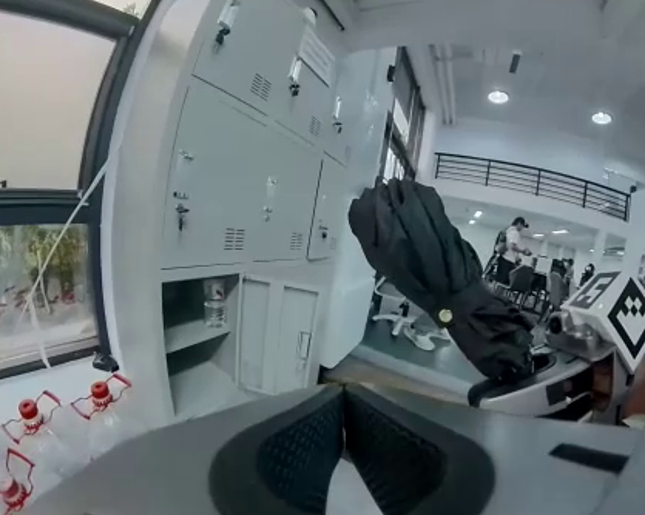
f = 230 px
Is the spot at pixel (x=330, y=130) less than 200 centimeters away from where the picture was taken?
Yes.
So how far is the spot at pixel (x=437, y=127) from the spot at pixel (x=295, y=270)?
670.8 centimeters.
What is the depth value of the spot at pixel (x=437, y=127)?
556.0 centimeters.
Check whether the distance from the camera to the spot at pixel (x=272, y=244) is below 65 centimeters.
No.
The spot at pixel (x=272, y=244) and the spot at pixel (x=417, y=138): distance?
588.3 centimeters.
